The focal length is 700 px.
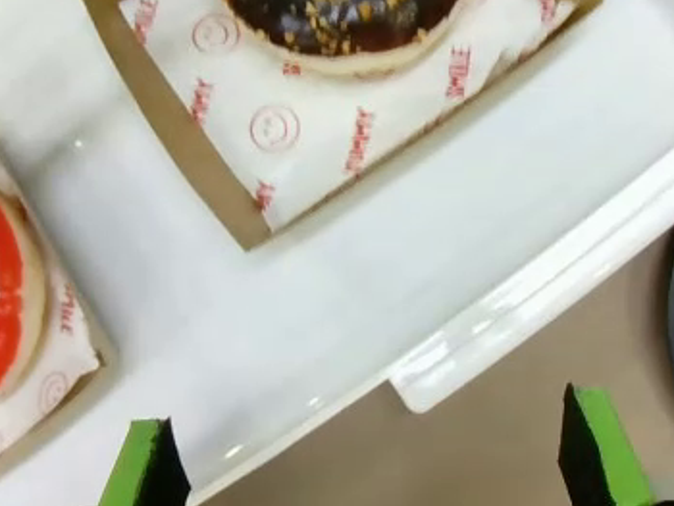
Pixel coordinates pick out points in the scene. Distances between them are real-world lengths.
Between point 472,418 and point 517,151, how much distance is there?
94 millimetres

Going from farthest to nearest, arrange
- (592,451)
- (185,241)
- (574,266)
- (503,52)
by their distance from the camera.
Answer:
1. (185,241)
2. (503,52)
3. (574,266)
4. (592,451)

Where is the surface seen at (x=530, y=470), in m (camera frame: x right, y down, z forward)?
(0.068, 0.077, 0.231)

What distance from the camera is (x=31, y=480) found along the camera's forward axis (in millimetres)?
256

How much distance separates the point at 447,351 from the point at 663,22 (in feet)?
0.463

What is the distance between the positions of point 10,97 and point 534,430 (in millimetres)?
248

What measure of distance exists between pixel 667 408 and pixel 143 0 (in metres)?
0.249

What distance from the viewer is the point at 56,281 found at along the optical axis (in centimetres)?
24.6

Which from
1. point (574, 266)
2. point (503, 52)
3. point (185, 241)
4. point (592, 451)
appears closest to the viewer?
point (592, 451)

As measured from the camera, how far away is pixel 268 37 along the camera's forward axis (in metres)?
0.224

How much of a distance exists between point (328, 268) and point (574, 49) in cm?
11.8

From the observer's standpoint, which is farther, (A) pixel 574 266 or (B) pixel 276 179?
(B) pixel 276 179

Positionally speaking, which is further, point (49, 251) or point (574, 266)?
point (49, 251)

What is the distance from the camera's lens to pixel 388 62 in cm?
22.7

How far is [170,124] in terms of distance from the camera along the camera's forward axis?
240 mm

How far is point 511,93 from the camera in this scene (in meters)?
0.235

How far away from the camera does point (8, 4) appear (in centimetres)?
27.6

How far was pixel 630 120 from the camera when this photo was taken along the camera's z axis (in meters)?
0.227

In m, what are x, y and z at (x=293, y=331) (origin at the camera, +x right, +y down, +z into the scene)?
(-0.015, 0.028, 0.244)

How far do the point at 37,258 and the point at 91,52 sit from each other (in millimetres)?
89

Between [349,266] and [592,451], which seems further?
[349,266]

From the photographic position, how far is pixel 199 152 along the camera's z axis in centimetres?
24.3

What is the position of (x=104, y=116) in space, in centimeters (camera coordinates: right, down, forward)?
(-9.2, -5.4, 26.3)
